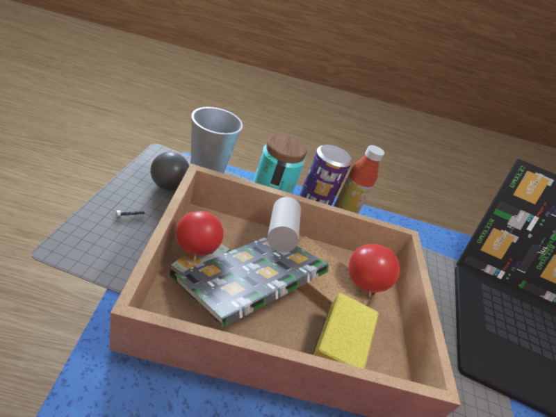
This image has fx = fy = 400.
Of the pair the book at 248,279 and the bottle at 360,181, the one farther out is the bottle.
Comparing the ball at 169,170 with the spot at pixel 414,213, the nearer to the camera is the ball at 169,170.
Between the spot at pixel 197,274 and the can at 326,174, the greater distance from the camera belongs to the can at 326,174.
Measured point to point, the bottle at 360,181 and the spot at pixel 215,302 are 35.8 centimeters apart.
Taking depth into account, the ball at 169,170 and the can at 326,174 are 26.9 centimeters apart.
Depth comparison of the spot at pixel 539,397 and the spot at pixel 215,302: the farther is the spot at pixel 539,397.
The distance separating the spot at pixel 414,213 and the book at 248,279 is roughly 176.8 centimeters.
